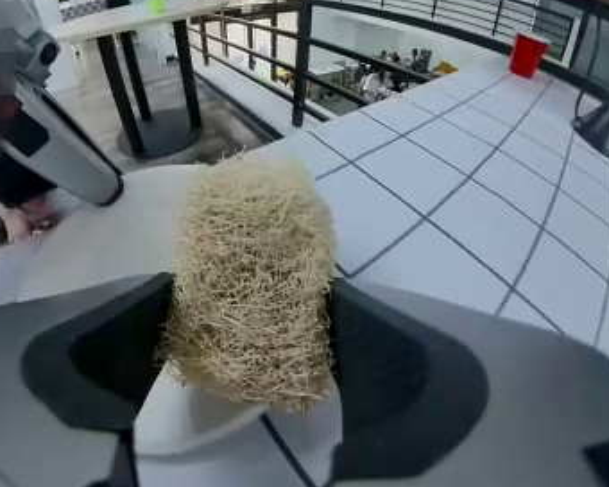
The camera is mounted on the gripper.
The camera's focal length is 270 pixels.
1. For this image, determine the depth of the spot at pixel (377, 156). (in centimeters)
20.9
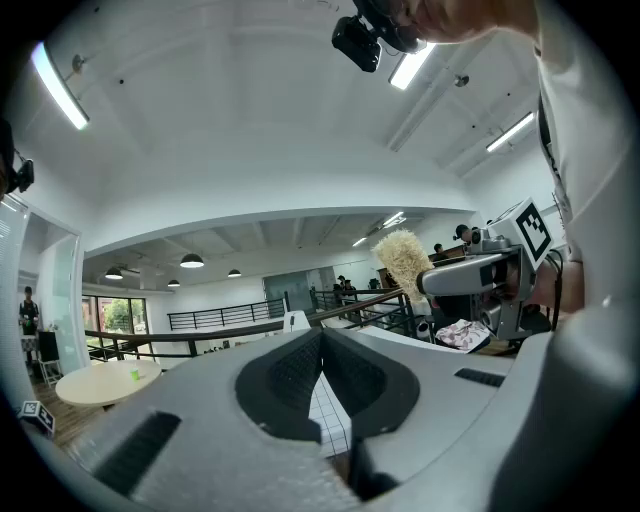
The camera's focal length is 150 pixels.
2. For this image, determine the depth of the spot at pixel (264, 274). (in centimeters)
623.9
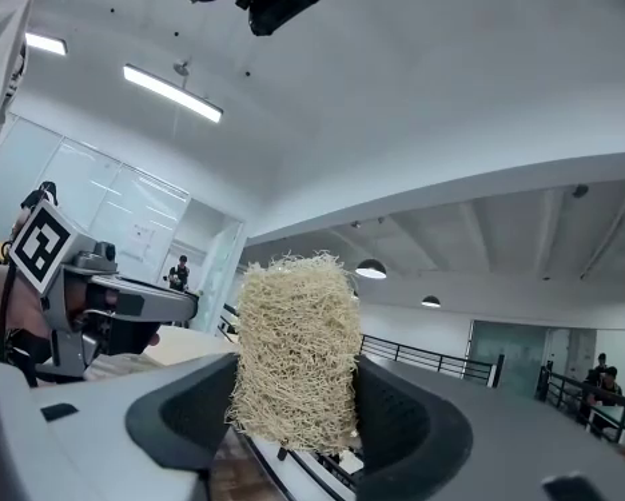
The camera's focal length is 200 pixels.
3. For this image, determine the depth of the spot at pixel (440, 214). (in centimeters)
341.7
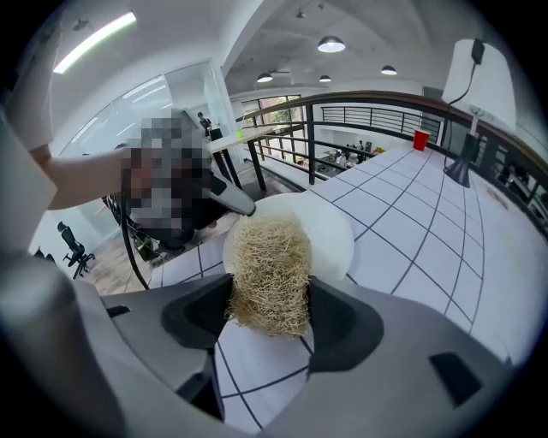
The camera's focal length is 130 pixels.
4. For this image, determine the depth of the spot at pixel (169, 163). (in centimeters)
12.0
